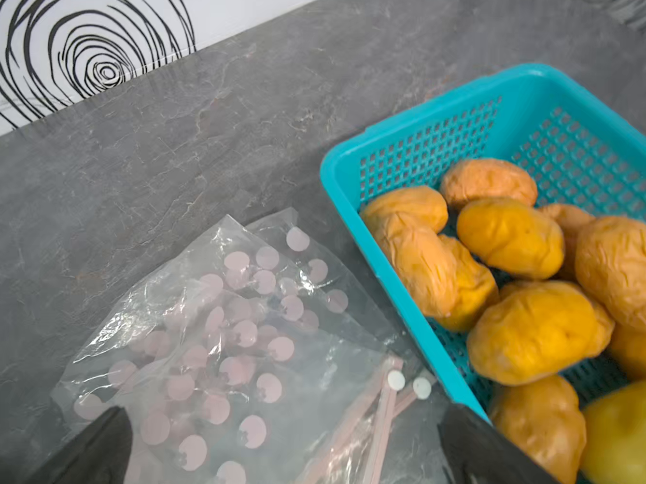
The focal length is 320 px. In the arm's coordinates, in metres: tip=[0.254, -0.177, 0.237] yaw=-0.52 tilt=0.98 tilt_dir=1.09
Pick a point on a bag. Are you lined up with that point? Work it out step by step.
Bag: pixel (225, 346)
Where the gripper would land if it went straight down: (300, 437)
Error right in the image ≈ -0.074 m
Error up in the image ≈ 0.076 m
Image right, in the arm's axes = (cos(yaw), sin(yaw)) = (cos(-0.52), sin(-0.52)) = (0.868, -0.497)
Image up, in the arm's axes = (-sin(yaw), cos(yaw)) = (0.497, 0.868)
Move = error right · image right + error up · image up = -0.074 · (0.868, -0.497) + 0.076 · (0.497, 0.868) = (-0.026, 0.103) m
Target = tip + move = (0.254, -0.177) + (-0.026, 0.103) = (0.228, -0.074) m
Distance to move = √((-0.026)² + 0.103²) = 0.106 m
Lined up (within 0.02 m)? 0.106 ≥ 0.02, so no
